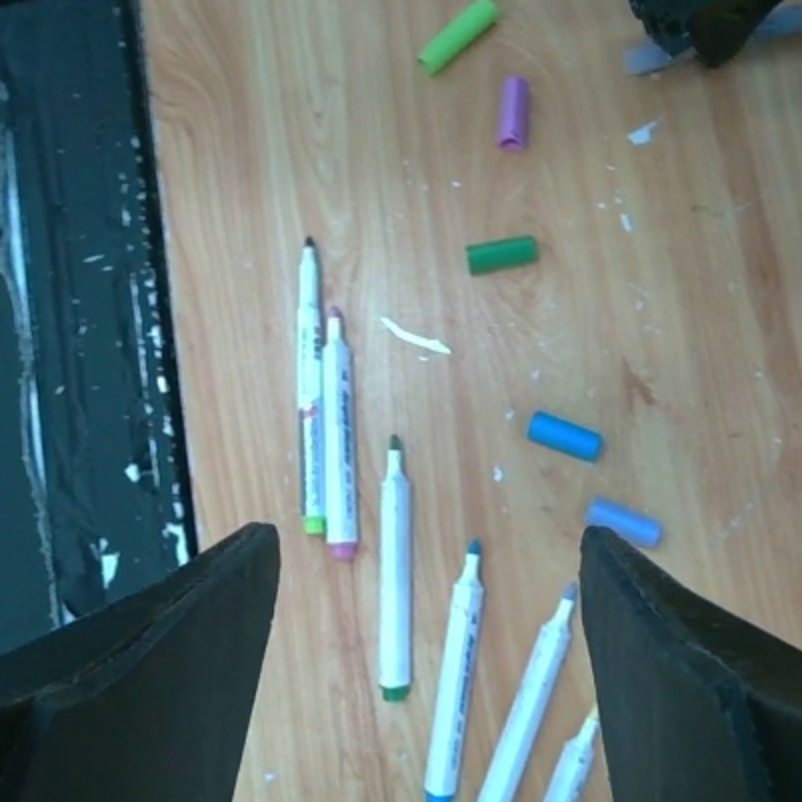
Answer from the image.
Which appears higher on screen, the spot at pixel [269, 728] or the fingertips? the fingertips
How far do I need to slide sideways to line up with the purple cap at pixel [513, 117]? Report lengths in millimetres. 30 mm right
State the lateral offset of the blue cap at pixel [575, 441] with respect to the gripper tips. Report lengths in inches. 2.2 in right
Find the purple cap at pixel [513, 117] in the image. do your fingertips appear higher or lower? lower
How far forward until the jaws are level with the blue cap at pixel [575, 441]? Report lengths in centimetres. 13.3 cm
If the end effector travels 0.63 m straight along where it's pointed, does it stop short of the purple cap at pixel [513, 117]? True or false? false
